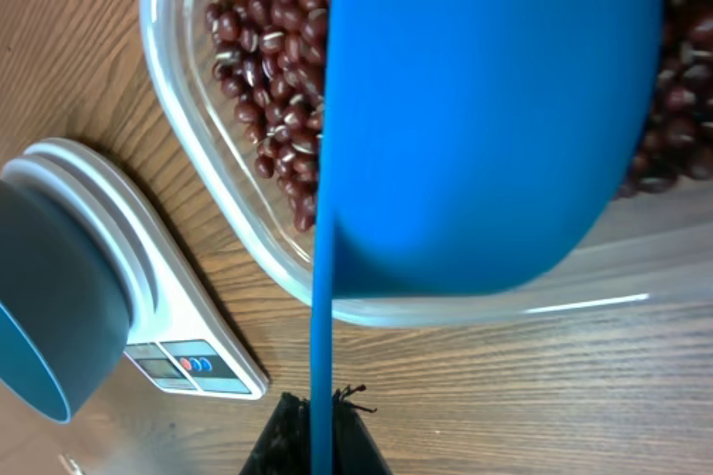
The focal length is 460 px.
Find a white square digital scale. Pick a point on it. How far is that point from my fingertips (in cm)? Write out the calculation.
Where the fingertips would meet: pixel (326, 422), depth ≈ 9.5 cm
White square digital scale: pixel (184, 349), depth ≈ 33.4 cm
Ahead = object depth - fingertip depth = 33.4 - 9.5 = 23.9 cm
Right of the fingertips ≈ -10.3 cm
Down from the fingertips ≈ 3.5 cm
Total distance = sqrt(ahead^2 + right^2 + down^2) = sqrt(23.9^2 + (-10.3)^2 + 3.5^2) = 26.3 cm
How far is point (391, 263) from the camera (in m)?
0.08
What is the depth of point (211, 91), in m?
0.13
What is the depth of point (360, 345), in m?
0.26
